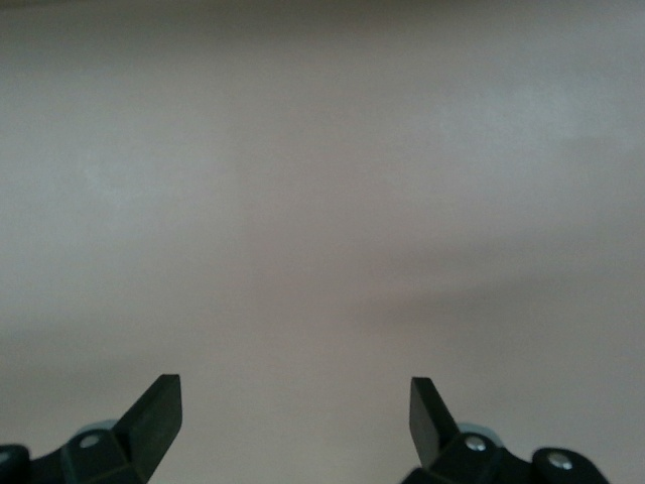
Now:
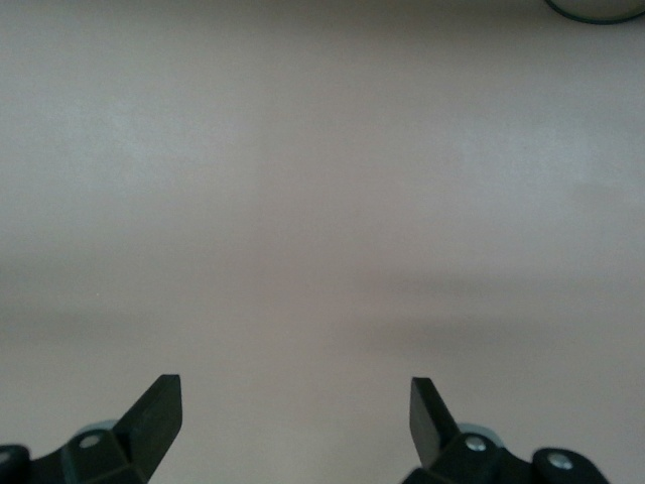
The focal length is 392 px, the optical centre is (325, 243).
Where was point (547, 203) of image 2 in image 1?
[538, 166]
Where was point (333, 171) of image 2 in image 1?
[314, 179]
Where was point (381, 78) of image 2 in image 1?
[344, 74]
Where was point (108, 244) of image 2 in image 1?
[104, 296]
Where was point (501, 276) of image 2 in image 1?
[506, 250]
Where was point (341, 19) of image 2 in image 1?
[291, 24]
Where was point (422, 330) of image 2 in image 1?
[437, 319]
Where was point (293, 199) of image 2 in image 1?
[280, 214]
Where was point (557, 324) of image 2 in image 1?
[573, 286]
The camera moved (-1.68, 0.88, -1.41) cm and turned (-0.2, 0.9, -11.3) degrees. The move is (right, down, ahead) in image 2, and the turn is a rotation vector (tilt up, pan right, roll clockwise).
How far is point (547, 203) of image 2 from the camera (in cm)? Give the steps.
Match in image 1: (538, 166)
Lens distortion: small
Without the rotation = (538, 166) rotated by (0.2, -0.9, 11.3) degrees = (541, 208)
Parallax in x = 541 - 547 = -6 px, too small to triangulate
Estimated depth ≈ 57.9 cm
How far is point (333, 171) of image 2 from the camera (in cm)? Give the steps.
Match in image 1: (314, 179)
Lens distortion: small
Without the rotation = (314, 179) rotated by (0.2, -0.9, 11.3) degrees = (321, 176)
Parallax in x = 321 - 333 = -12 px
Pixels from centre = 321 - 325 = -4 px
Depth = (focal length · move right - pixels from centre · move ahead) / parallax = (392 · (-1.68) - (-4) · (-1.41)) / (-12) = (-658.56 - 5.64) / (-12) = -664.2 / (-12) = 55.4 cm
